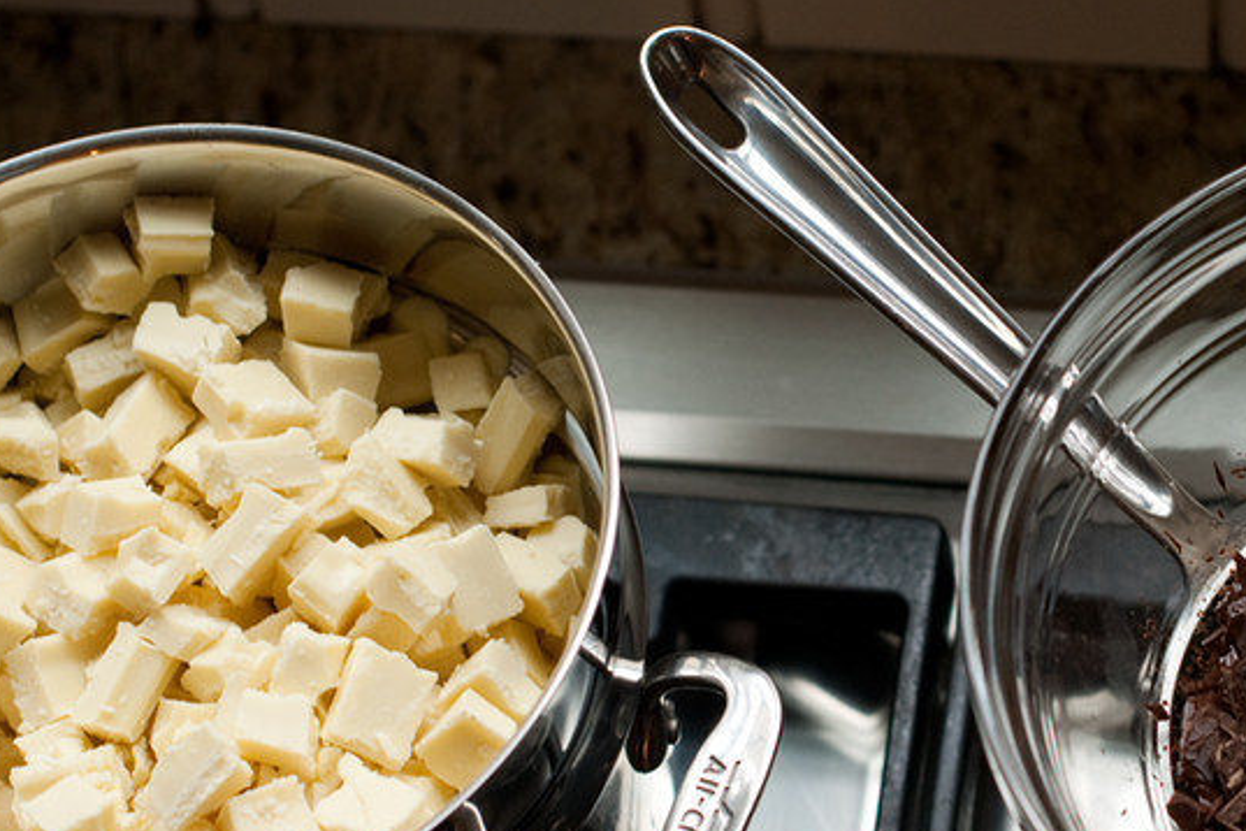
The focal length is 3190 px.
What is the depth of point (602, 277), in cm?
90.4
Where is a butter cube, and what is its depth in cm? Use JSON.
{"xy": [379, 704], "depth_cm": 69.6}
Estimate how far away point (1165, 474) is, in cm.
74.7
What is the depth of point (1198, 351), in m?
0.75
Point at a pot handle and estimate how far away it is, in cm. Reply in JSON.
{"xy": [892, 258], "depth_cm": 72.0}
